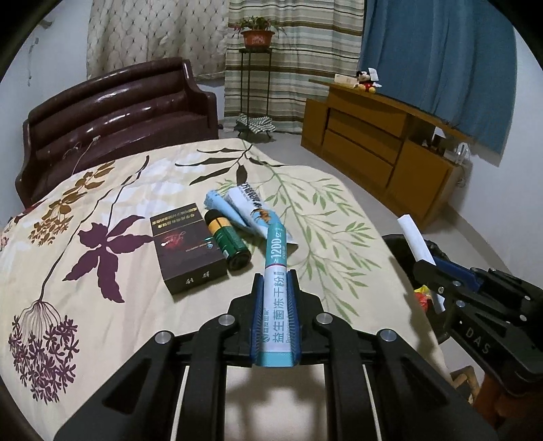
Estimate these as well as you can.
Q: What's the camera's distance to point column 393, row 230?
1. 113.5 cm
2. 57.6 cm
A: 1.
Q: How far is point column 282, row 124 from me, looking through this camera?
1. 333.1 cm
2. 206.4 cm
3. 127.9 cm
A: 2.
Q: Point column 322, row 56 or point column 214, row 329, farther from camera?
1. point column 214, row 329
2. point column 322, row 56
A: 2.
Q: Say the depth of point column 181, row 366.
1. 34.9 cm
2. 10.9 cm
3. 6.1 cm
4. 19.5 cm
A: 3.
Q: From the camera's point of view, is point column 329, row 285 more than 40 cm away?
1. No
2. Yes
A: 1.
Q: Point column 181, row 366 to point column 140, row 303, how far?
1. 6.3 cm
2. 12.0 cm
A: 2.
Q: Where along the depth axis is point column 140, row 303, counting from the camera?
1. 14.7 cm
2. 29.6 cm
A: 1.
